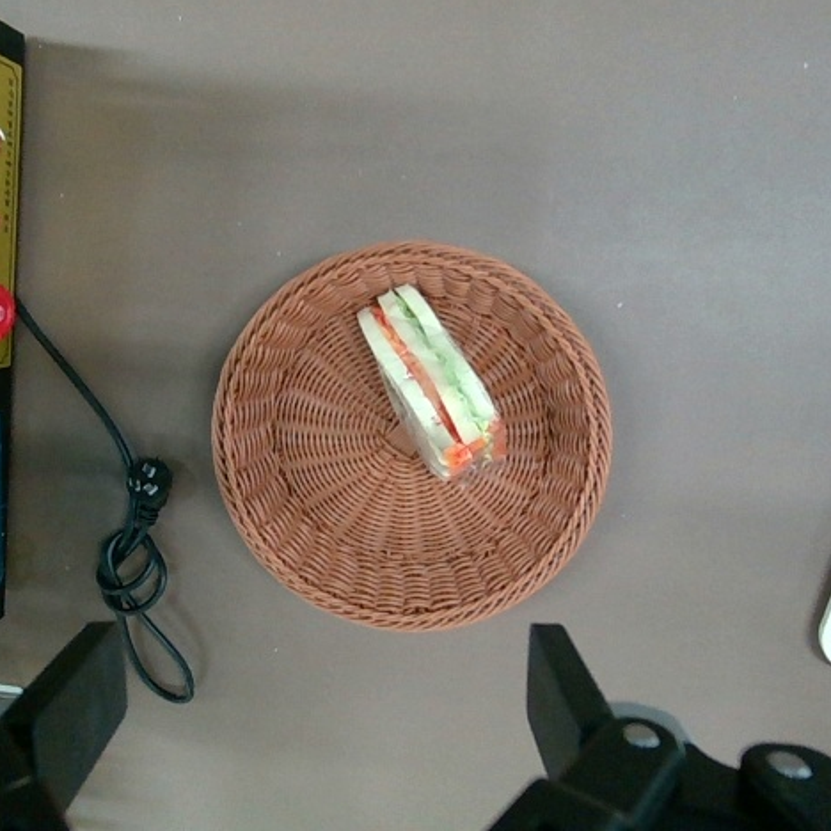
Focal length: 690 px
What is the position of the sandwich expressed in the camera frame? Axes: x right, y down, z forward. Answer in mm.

(31, -22, 453)

